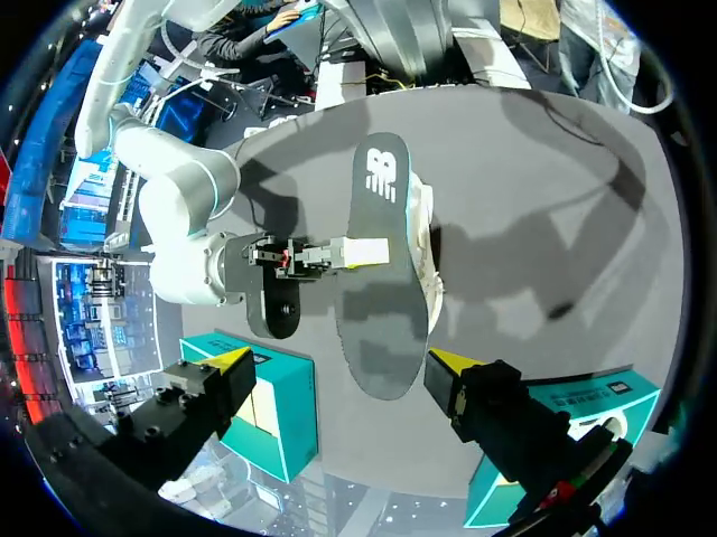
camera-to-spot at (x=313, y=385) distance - 485 millimeters.
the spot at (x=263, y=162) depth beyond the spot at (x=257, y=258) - 388 millimeters.
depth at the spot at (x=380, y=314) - 210 millimeters.
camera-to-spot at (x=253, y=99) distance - 1644 millimeters.
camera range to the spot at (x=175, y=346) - 2401 millimeters.
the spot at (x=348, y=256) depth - 204 millimeters.
